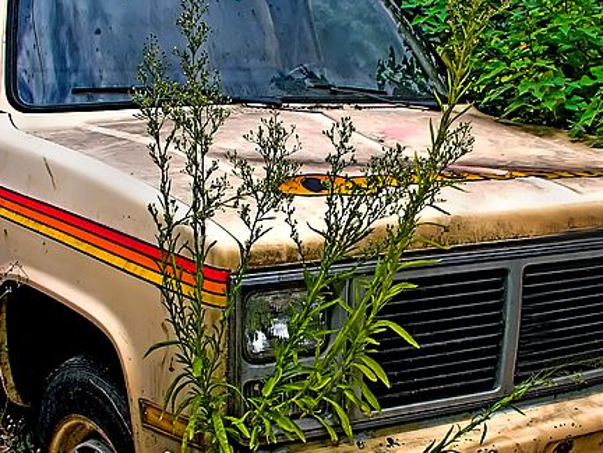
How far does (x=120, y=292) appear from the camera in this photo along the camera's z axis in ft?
10.2

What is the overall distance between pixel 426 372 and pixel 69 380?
1154 millimetres

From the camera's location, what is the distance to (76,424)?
11.8ft

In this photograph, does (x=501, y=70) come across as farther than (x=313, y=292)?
Yes

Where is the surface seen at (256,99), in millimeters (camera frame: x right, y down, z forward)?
(-164, -459, 4174)

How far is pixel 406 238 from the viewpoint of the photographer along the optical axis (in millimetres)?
2788

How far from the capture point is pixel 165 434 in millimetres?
2925

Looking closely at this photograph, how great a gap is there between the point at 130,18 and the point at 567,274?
189cm

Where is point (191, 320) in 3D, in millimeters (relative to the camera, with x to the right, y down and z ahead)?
(-266, 229, 2755)

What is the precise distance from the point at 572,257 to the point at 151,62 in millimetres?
1316

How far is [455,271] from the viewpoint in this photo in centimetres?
303

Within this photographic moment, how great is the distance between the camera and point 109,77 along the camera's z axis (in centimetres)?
406

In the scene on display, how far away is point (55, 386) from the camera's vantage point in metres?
3.60

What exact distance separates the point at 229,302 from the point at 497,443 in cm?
88

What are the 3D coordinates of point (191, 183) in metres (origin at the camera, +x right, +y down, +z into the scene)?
(-0.29, -0.11, 3.04)

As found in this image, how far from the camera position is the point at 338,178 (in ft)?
10.5

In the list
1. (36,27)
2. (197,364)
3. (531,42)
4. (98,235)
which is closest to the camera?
(197,364)

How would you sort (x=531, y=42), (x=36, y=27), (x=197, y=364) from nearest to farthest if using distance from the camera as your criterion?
(x=197, y=364) < (x=36, y=27) < (x=531, y=42)

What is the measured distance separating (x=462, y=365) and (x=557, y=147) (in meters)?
1.34

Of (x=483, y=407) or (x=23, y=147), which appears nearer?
(x=483, y=407)

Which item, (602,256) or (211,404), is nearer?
(211,404)

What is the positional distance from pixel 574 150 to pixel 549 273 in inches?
41.0

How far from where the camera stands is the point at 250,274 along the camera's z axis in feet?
9.11
